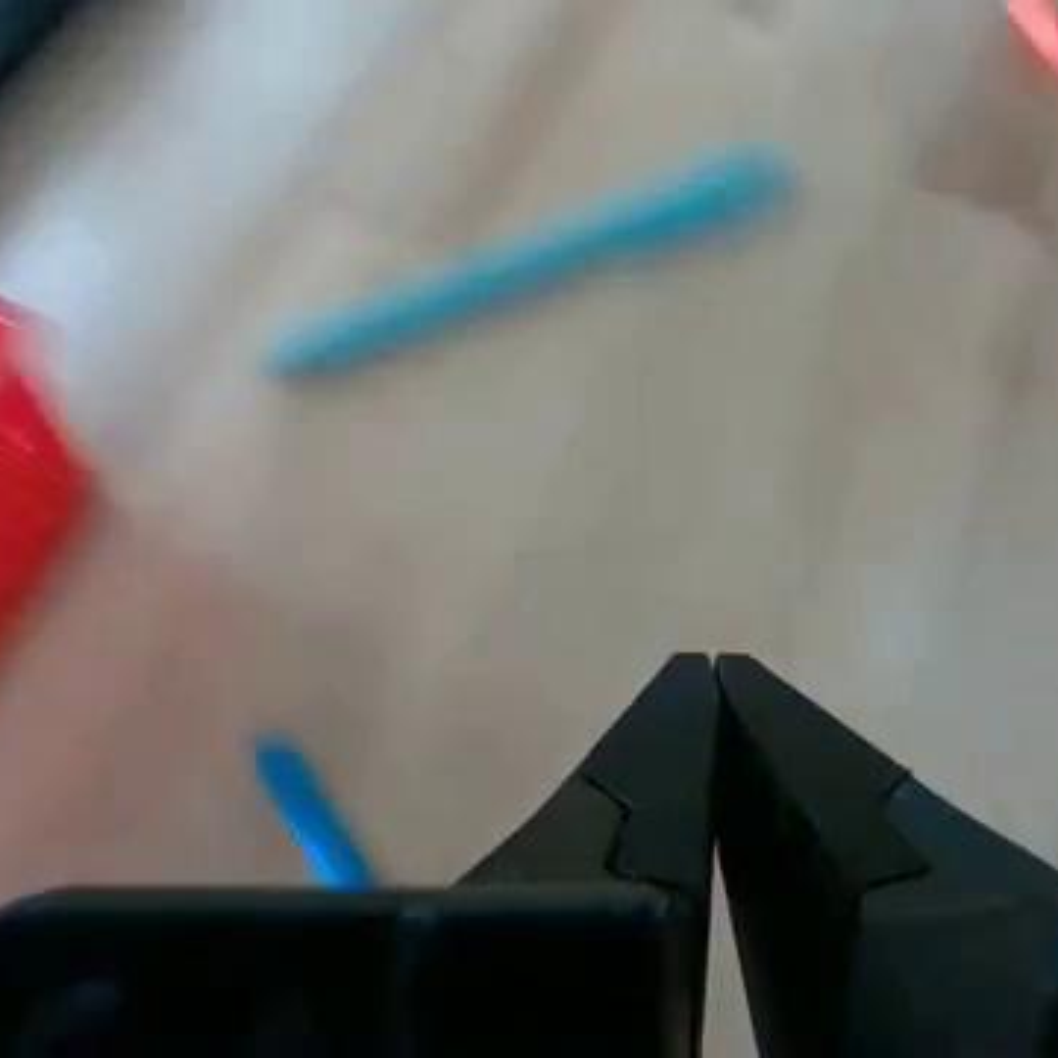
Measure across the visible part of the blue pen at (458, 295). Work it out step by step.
Real size ≈ 15.1 cm
Opposite edges: (273, 369), (789, 165)
Apparent size = √((789 − 273)² + (369 − 165)²) = 555 px
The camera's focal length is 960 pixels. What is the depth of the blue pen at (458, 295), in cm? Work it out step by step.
Distance from the camera = focal length × real size / apparent size = 960 × 15.1 / 555 = 26.1 cm
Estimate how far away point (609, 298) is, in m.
0.250
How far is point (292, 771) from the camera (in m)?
0.203
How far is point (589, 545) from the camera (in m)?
0.223
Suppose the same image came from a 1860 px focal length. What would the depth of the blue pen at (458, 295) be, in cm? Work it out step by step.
Distance from the camera = focal length × real size / apparent size = 1860 × 15.1 / 555 = 50.6 cm
